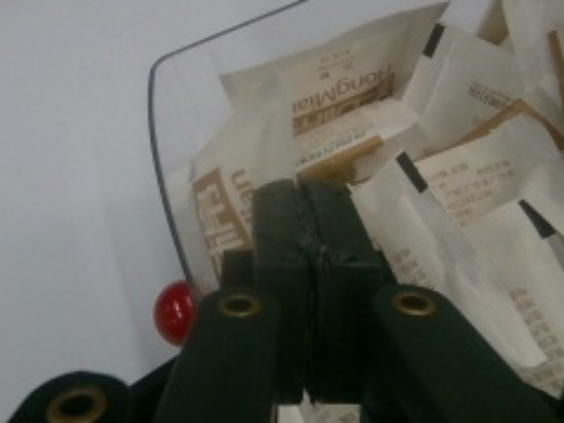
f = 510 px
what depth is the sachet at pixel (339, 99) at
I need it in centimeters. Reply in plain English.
The distance from the camera to the sachet at pixel (339, 99) is 16.4cm.
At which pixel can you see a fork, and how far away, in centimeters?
The camera can't see the fork from here.
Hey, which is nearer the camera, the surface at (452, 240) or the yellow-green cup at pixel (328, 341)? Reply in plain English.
I'd need a view that shows the yellow-green cup, and this one doesn't.
